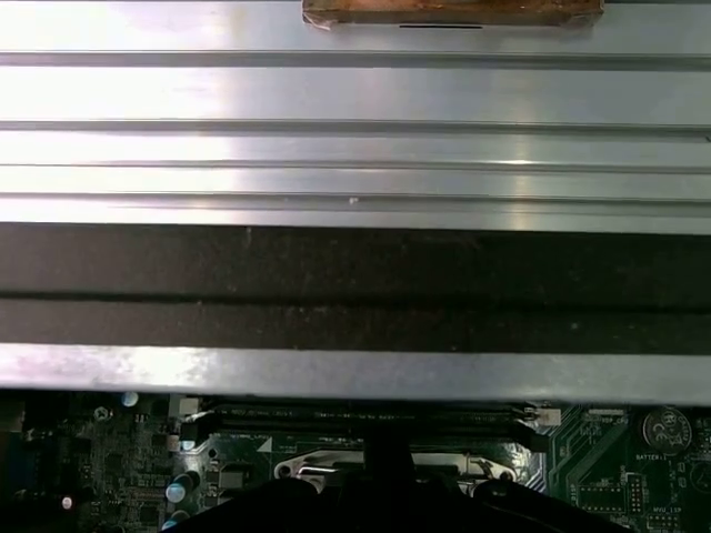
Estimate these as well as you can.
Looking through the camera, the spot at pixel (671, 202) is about 0.230 m away.
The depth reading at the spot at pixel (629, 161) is 0.231 m.
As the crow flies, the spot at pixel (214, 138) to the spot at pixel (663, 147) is 0.240 m.
